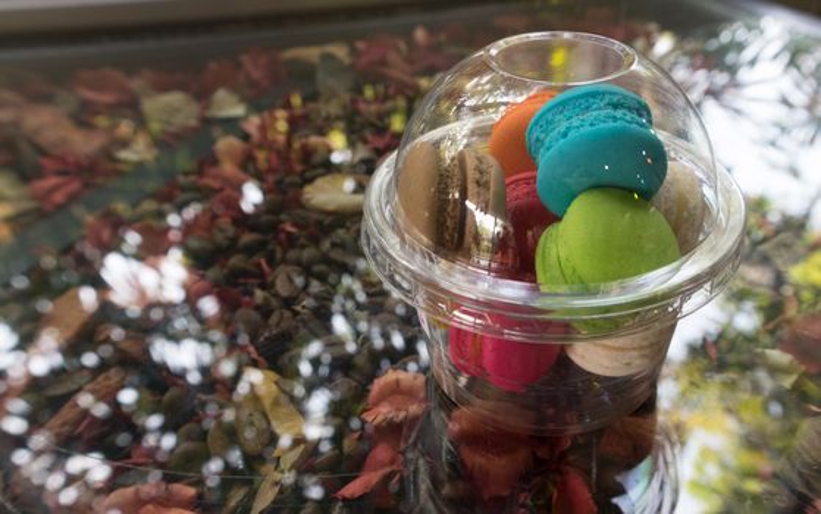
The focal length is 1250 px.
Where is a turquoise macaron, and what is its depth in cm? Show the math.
Pixel: (595, 146)
Edges: (527, 150), (660, 140)
Size in pixels = sqrt((660 - 527)**2 + (150 - 140)**2) = 133 px
Actual size ~ 3.7 cm
Depth = focal length * actual size / size in pixels = 1250 * 3.7 / 133 = 34.8 cm
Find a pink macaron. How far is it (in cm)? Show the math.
Pixel: (503, 356)
Edges: (448, 351), (555, 359)
Size in pixels = sqrt((555 - 448)**2 + (359 - 351)**2) = 107 px
Actual size ~ 3.2 cm
Depth = focal length * actual size / size in pixels = 1250 * 3.2 / 107 = 37.4 cm
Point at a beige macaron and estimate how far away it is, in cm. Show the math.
Pixel: (453, 198)
Edges: (406, 153), (494, 245)
Size in pixels = sqrt((494 - 406)**2 + (245 - 153)**2) = 127 px
Actual size ~ 3.8 cm
Depth = focal length * actual size / size in pixels = 1250 * 3.8 / 127 = 37.4 cm
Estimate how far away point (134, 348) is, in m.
0.418
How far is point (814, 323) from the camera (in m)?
0.420
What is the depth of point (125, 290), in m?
0.446
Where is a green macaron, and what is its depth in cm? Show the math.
Pixel: (604, 240)
Edges: (536, 257), (668, 225)
Size in pixels = sqrt((668 - 536)**2 + (257 - 225)**2) = 136 px
Actual size ~ 3.8 cm
Depth = focal length * actual size / size in pixels = 1250 * 3.8 / 136 = 34.9 cm
